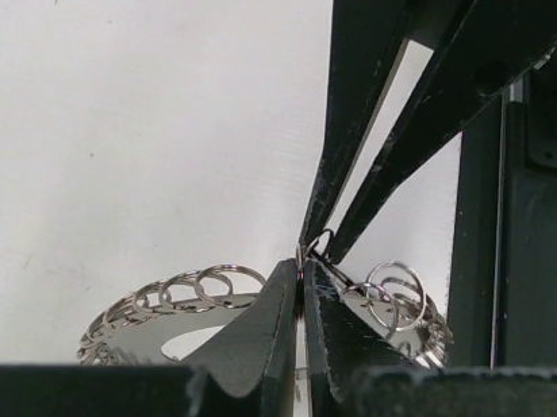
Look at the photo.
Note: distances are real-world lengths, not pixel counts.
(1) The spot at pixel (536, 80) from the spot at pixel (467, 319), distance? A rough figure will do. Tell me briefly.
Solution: About 209 millimetres apart.
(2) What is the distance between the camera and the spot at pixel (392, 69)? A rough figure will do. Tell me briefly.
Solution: 129 millimetres.
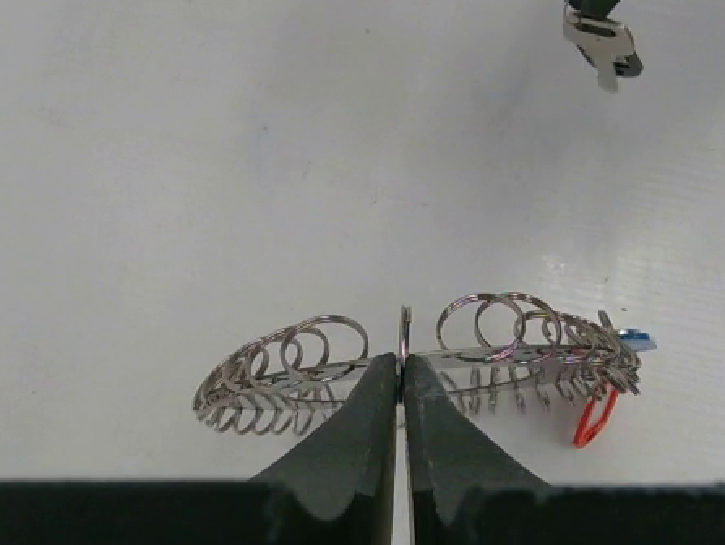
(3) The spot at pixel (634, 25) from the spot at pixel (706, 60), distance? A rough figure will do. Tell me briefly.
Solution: About 39 millimetres apart.
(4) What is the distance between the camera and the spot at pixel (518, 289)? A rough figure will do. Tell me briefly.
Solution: 297 millimetres.
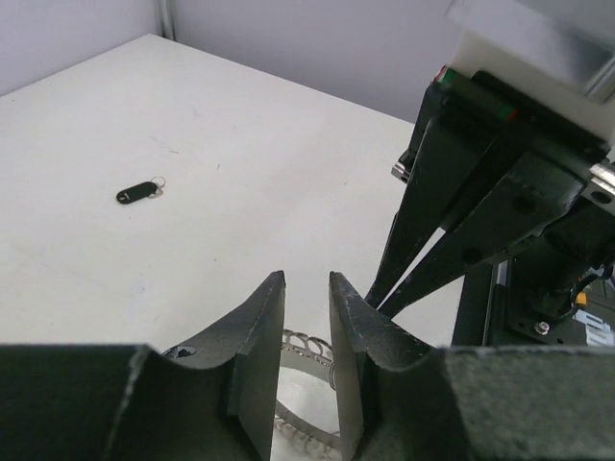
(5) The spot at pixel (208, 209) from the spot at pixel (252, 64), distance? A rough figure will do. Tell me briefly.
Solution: About 453 millimetres apart.
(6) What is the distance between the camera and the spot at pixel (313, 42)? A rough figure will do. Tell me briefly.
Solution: 694 millimetres.
